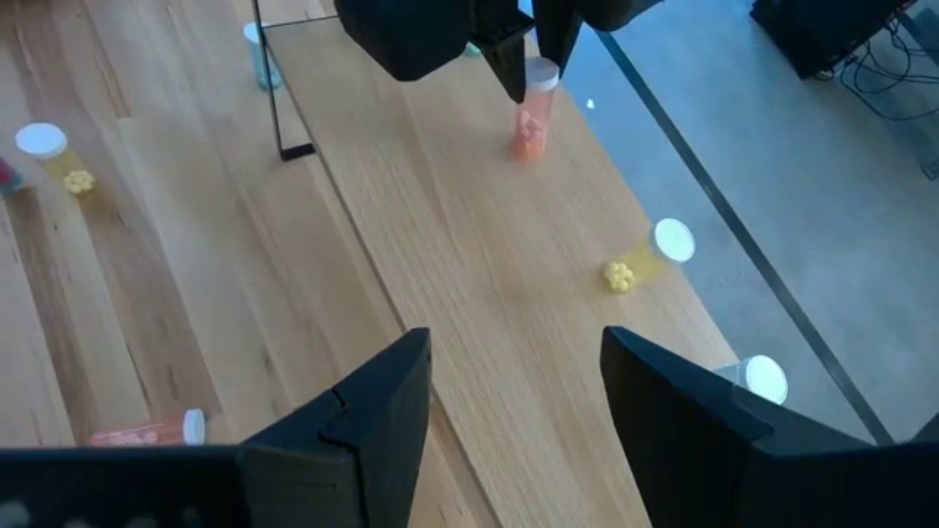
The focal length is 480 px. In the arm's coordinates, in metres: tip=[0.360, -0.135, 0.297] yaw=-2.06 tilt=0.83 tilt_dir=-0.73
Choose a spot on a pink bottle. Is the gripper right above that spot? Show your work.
Pink bottle: at (543, 72)
Going straight down, the gripper lands at: (394, 445)
Gap right in the image ~ 0.054 m
Gap up in the image ~ 0.197 m
Image right, in the arm's axes = (cos(yaw), sin(yaw)) = (cos(-2.06), sin(-2.06)) = (-0.470, -0.883)
Image up, in the arm's axes = (-sin(yaw), cos(yaw)) = (0.883, -0.470)
Move = gap right * image right + gap up * image up = 0.054 * (-0.470, -0.883) + 0.197 * (0.883, -0.470) = (0.149, -0.140) m
Goal = tip + move = (0.360, -0.135) + (0.149, -0.140) = (0.509, -0.275) m
Length of the move = sqrt(0.149**2 + (-0.140)**2) = 0.204 m
Lined up (within 0.02 m)? 0.204 >= 0.02, so no
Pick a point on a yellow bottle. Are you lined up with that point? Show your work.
Yellow bottle: at (40, 137)
Going straight down, the gripper lands at: (394, 445)
Gap right in the image ~ -0.270 m
Gap up in the image ~ 0.190 m
Image right, in the arm's axes = (cos(yaw), sin(yaw)) = (cos(-2.06), sin(-2.06)) = (-0.470, -0.883)
Image up, in the arm's axes = (-sin(yaw), cos(yaw)) = (0.883, -0.470)
Move = gap right * image right + gap up * image up = -0.270 * (-0.470, -0.883) + 0.190 * (0.883, -0.470) = (0.295, 0.149) m
Goal = tip + move = (0.360, -0.135) + (0.295, 0.149) = (0.655, 0.014) m
Length of the move = sqrt(0.295**2 + 0.149**2) = 0.330 m
Lined up (within 0.02 m)? 0.330 >= 0.02, so no
